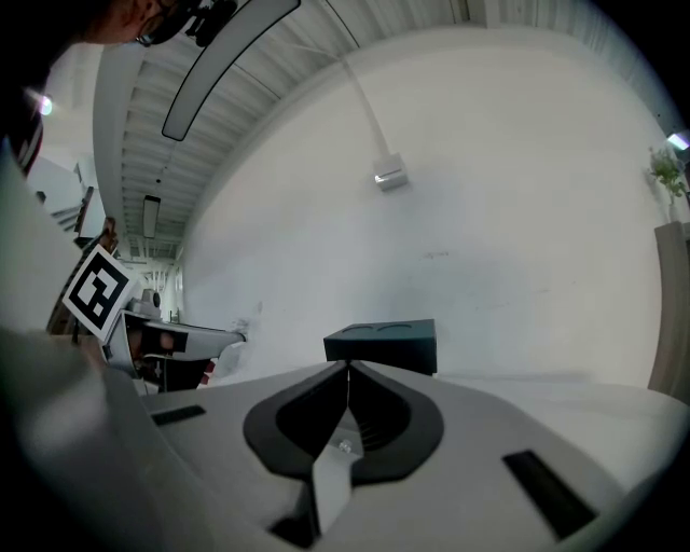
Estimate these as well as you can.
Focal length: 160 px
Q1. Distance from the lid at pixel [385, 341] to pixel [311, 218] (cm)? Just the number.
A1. 49.8

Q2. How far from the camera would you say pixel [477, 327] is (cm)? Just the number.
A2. 32.5

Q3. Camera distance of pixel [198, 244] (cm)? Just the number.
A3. 141.5

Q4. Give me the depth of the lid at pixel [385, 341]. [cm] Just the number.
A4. 29.1

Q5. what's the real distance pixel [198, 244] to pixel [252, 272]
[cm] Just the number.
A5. 135.6

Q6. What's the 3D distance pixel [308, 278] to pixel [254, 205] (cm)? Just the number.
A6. 60.1

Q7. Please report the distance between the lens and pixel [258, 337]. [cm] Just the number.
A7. 74.7

